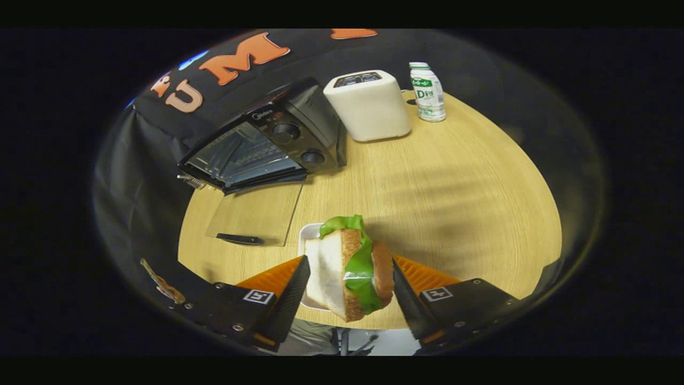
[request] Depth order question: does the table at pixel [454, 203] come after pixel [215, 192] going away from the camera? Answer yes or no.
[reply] No.
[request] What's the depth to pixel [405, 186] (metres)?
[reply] That's 0.278 metres.
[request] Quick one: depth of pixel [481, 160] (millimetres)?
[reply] The depth is 249 millimetres.
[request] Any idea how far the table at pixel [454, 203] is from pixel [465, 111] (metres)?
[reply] My estimate is 0.317 metres.
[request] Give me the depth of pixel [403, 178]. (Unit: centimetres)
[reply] 28.6 centimetres.
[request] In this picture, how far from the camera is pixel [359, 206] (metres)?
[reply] I'd say 0.285 metres.
